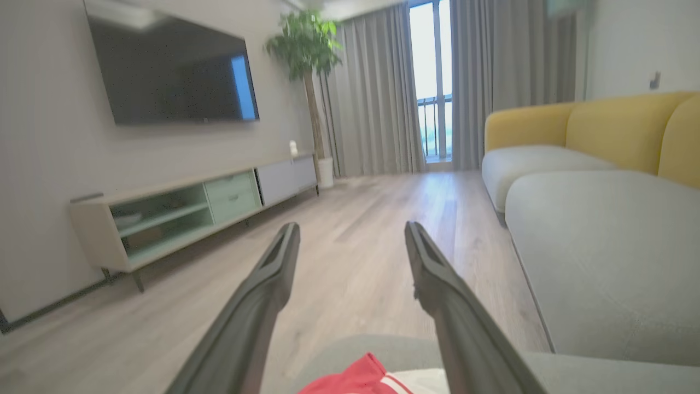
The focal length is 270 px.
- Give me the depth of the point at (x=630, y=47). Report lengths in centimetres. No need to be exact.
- 175 cm
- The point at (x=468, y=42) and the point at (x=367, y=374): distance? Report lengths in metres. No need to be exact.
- 3.71 m
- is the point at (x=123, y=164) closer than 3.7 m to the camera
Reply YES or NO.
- YES
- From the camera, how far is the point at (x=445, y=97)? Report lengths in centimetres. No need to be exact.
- 339 cm
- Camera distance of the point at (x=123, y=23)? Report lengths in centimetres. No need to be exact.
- 151 cm
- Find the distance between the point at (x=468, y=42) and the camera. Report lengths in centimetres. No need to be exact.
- 302 cm
